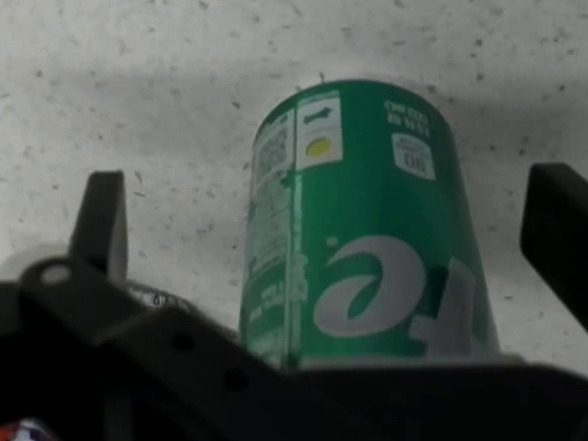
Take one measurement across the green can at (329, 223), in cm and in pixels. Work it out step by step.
True span ≈ 5.5 cm
Opposite edges: (245, 228), (470, 216)
Apparent span = √((470 - 245)² + (228 - 216)²) = 225 px
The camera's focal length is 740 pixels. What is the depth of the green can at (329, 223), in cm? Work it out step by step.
Depth = focal length × true span / apparent span = 740 × 5.5 / 225 = 18.1 cm
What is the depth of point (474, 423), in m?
0.084
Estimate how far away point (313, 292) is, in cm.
15.8
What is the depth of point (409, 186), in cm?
17.5
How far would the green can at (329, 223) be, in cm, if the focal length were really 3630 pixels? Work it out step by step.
Depth = focal length × true span / apparent span = 3630 × 5.5 / 225 = 88.7 cm
